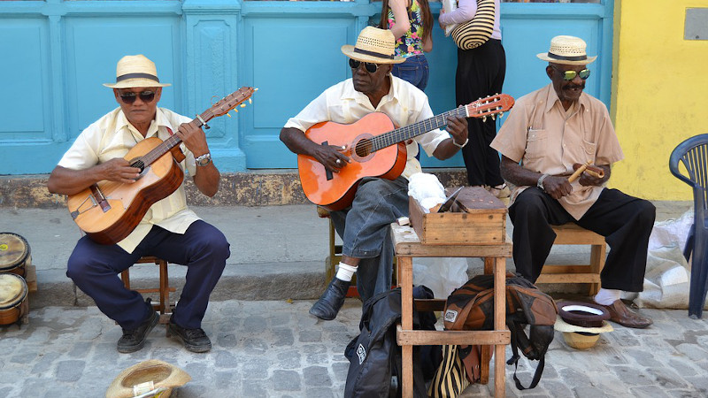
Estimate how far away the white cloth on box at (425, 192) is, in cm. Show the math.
Opposite edges: (412, 174), (441, 205)
Physical size ~ 18.3 cm
Size in pixels = sqrt((441 - 412)**2 + (205 - 174)**2) = 42 px
Focal length ~ 850 px
Depth = focal length * physical size / size in pixels = 850 * 18.3 / 42 = 370.4 cm
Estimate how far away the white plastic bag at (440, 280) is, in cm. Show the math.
Opposite edges: (412, 278), (468, 278)
Physical size ~ 30.7 cm
Size in pixels = 468 - 412 = 56 px
Depth = focal length * physical size / size in pixels = 850 * 30.7 / 56 = 466.0 cm
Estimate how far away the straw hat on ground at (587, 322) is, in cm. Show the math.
Opposite edges: (554, 326), (612, 327)
Physical size ~ 29.5 cm
Size in pixels = sqrt((612 - 554)**2 + (327 - 326)**2) = 58 px
Depth = focal length * physical size / size in pixels = 850 * 29.5 / 58 = 432.3 cm
